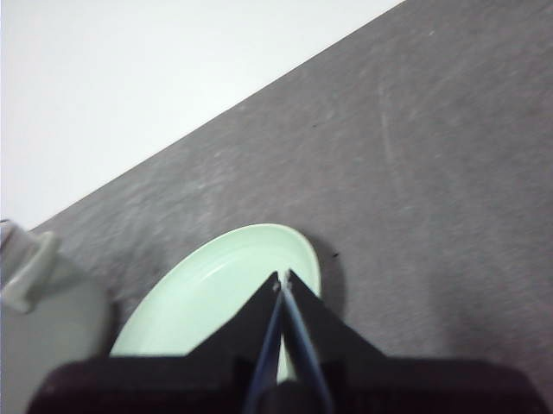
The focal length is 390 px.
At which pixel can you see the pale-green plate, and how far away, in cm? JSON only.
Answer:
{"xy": [217, 294], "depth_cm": 35.1}

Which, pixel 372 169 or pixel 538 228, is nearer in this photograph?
pixel 538 228

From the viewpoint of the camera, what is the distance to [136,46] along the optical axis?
0.719m

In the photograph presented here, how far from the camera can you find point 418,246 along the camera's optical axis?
273 mm

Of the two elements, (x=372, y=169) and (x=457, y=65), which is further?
(x=457, y=65)

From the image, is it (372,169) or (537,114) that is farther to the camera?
(372,169)

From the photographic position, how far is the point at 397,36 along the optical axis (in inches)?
22.64

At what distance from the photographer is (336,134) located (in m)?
0.459

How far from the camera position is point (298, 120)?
553mm

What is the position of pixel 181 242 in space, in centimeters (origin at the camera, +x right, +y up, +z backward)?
(-12.4, -4.5, -47.4)

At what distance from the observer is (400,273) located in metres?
0.265

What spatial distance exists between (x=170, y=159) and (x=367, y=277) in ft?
1.883

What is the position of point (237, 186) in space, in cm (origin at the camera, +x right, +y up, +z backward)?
(-6.0, 2.5, -50.6)

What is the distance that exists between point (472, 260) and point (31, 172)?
92.7 centimetres

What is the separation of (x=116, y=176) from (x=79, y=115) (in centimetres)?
14.9

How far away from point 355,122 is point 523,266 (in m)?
0.273

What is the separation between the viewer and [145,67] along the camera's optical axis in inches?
29.19

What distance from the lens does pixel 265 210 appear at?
0.420 metres
